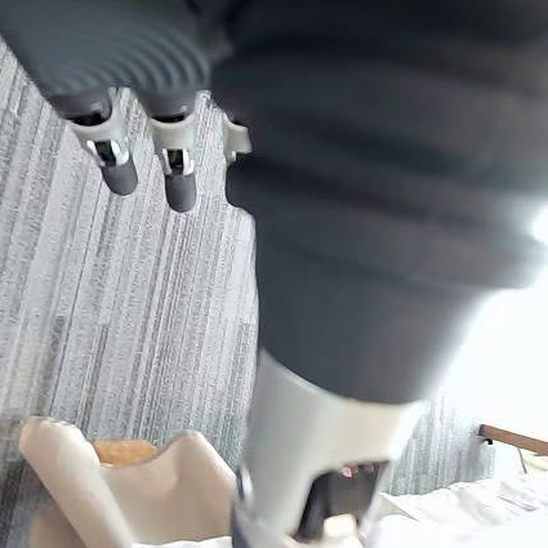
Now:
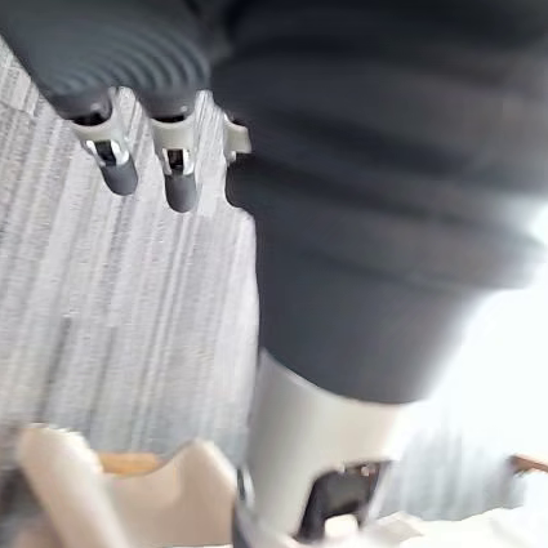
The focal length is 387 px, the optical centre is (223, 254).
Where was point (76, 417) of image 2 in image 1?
[73, 409]
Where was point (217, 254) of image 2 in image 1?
[206, 248]
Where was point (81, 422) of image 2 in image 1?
[78, 414]
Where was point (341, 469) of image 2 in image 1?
on the gripper
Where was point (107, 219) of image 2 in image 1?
[95, 219]
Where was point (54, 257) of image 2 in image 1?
[46, 256]
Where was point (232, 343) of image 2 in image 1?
[221, 333]
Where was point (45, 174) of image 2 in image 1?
[34, 174]
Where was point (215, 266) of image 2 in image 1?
[205, 259]
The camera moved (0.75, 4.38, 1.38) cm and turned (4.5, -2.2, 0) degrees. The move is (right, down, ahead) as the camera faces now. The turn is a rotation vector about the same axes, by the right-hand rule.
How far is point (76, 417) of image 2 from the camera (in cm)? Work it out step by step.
In image 1: (73, 409)
Lens distortion: small
With the camera's turn undone = (73, 409) rotated by (-4.5, 2.2, 0) degrees = (85, 443)
Disparity in y = 443 − 417 = 26 px
Pixels from centre = 443 − 254 = 189 px
Depth = (focal length × move down − pixels from centre × move ahead) / disparity = (387 × 4.38 − 189 × 1.38) / 26 = (1695.06 − 260.82) / 26 = 1434.24 / 26 = 55.2 cm
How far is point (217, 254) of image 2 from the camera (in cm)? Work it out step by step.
In image 1: (206, 248)
Lens distortion: small
With the camera's turn undone = (206, 248) rotated by (-4.5, 2.2, 0) degrees = (221, 278)
Disparity in y = 278 − 254 = 24 px
Pixels from centre = 278 − 254 = 24 px
Depth = (focal length × move down − pixels from centre × move ahead) / disparity = (387 × 4.38 − 24 × 1.38) / 24 = (1695.06 − 33.12) / 24 = 1661.94 / 24 = 69.2 cm
